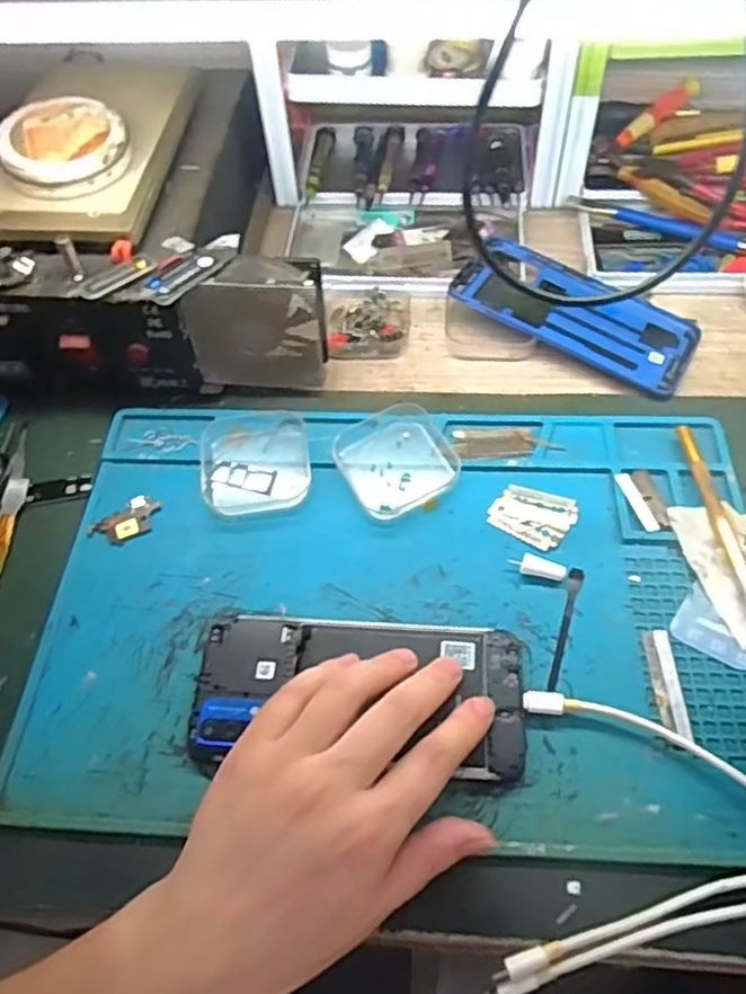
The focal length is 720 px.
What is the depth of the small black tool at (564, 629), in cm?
37.1
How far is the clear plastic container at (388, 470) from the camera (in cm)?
43.0
